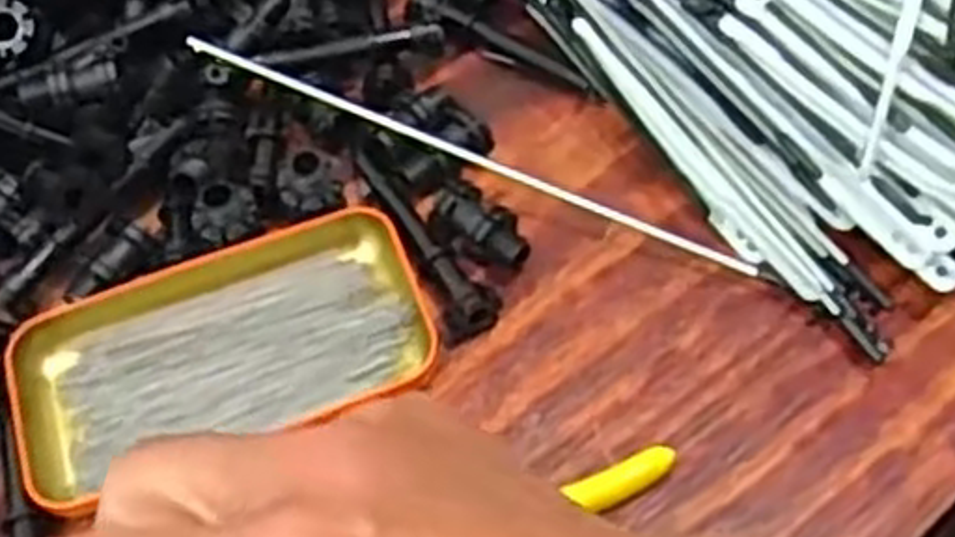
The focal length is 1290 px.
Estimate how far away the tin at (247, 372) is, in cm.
45.9
